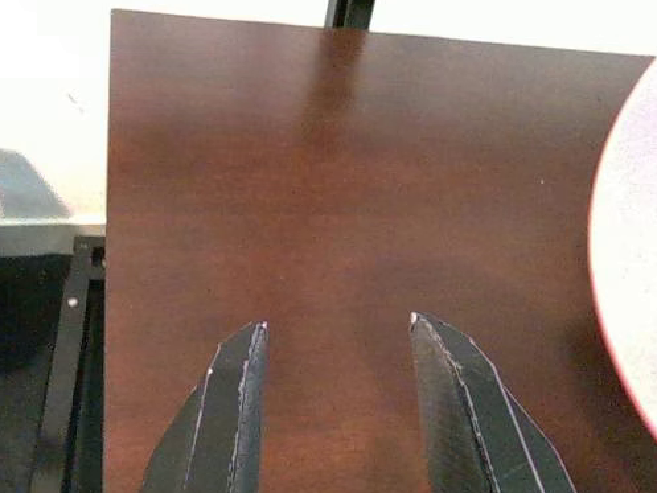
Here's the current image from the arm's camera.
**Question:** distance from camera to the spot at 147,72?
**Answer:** 0.435 meters

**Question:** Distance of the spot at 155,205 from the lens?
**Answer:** 0.313 meters

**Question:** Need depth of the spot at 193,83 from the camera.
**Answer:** 0.429 meters

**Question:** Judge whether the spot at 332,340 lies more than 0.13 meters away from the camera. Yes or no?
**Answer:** yes

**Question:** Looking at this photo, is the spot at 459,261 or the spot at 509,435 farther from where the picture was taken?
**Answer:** the spot at 459,261

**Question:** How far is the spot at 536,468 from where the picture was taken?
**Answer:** 0.072 meters

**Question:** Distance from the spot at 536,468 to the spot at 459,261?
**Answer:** 0.258 meters

